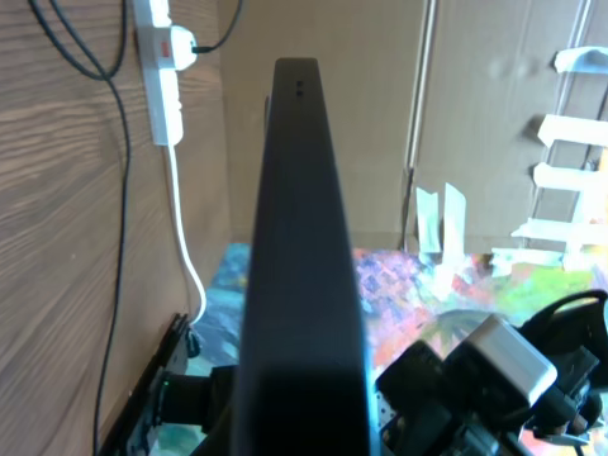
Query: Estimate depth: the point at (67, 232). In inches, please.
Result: I'd estimate 15.1 in.
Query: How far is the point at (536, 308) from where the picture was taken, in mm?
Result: It's about 1099 mm away.
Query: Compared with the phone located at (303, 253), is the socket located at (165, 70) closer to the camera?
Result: nope
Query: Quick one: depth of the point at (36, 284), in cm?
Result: That's 34.3 cm.
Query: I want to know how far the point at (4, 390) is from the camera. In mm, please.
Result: The depth is 311 mm.
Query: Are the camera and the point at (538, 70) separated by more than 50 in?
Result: nope
